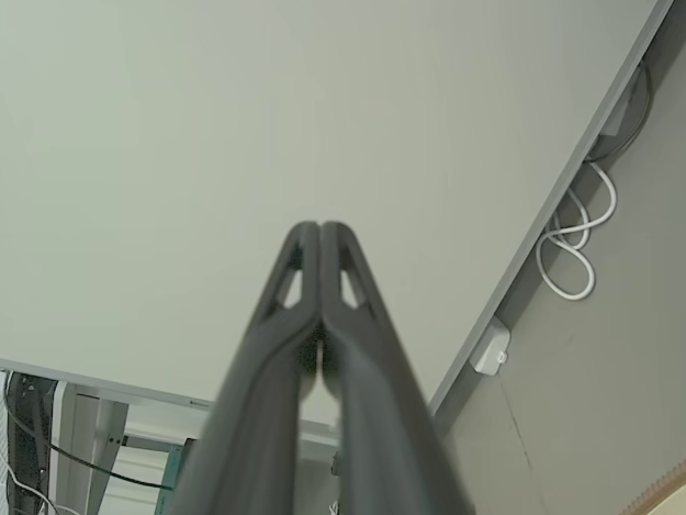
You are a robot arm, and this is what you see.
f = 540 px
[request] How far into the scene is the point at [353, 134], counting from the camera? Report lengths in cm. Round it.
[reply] The point at [353, 134] sits about 73 centimeters away.
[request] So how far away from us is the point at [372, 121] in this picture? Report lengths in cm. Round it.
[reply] About 72 centimeters from the camera.
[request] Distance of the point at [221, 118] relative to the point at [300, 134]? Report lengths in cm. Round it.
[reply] roughly 11 centimeters
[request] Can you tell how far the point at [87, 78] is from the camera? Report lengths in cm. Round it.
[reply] I'd estimate 66 centimeters.
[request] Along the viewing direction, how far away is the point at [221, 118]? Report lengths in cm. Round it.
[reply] It's roughly 70 centimeters from the lens.
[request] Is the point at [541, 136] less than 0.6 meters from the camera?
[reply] Nope
